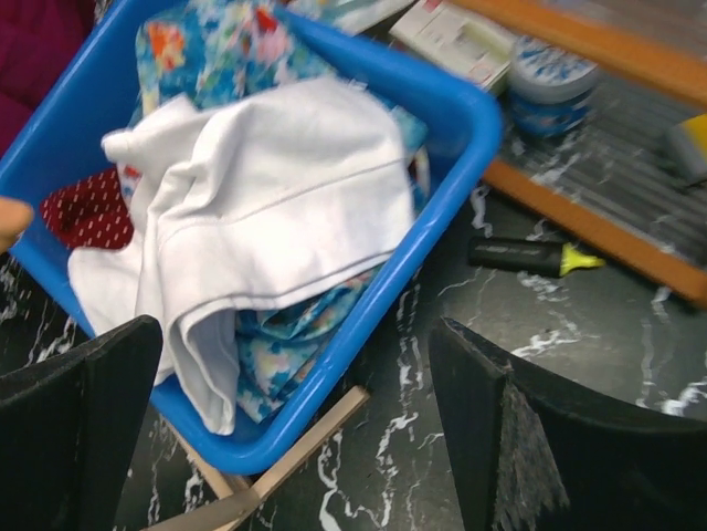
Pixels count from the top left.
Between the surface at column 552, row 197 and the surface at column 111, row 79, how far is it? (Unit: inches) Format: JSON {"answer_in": 17.1}
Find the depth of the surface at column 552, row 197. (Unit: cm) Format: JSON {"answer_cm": 40.4}
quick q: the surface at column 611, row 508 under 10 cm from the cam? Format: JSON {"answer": true}
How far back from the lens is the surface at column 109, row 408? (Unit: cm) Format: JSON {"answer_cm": 10.7}
